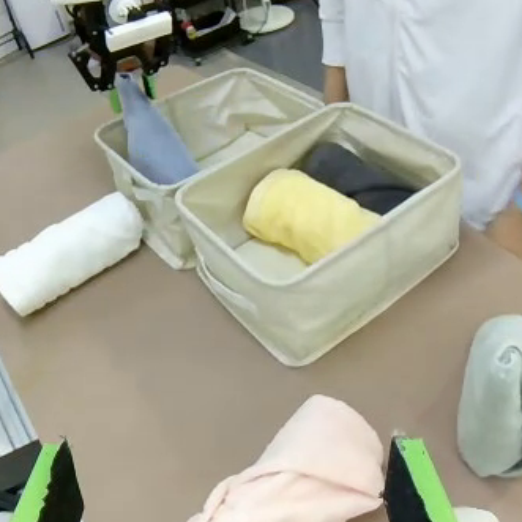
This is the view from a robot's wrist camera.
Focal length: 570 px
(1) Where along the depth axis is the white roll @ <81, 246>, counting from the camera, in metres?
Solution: About 0.746 metres from the camera.
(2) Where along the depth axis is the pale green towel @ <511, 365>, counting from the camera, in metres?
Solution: About 0.359 metres from the camera.
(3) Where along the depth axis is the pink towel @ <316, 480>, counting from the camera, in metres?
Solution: About 0.458 metres from the camera.
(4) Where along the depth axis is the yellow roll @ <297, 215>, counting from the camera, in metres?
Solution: About 0.682 metres from the camera.
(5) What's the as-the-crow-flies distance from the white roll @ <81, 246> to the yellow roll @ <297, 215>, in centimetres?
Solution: Looks like 29.0 centimetres.
